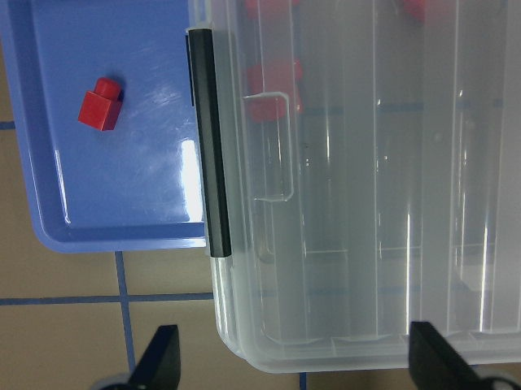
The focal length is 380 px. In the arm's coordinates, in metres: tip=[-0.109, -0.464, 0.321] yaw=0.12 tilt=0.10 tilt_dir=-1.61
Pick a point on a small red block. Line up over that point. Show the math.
Small red block: pixel (99, 106)
Spot straight below the gripper: (276, 190)
Error right in the image ≈ -0.205 m
Error up in the image ≈ 0.105 m
Image right, in the arm's axes = (cos(yaw), sin(yaw)) = (cos(0.12), sin(0.12)) = (0.993, 0.120)
Image up, in the arm's axes = (-sin(yaw), cos(yaw)) = (-0.120, 0.993)
Move = error right × image right + error up × image up = -0.205 × (0.993, 0.120) + 0.105 × (-0.120, 0.993) = (-0.216, 0.080) m
Target = tip + move = (-0.109, -0.464) + (-0.216, 0.080) = (-0.325, -0.384) m
Length of the move = √((-0.216)² + 0.080²) = 0.230 m
Lined up before the move (within 0.02 m)? 0.230 ≥ 0.02, so no
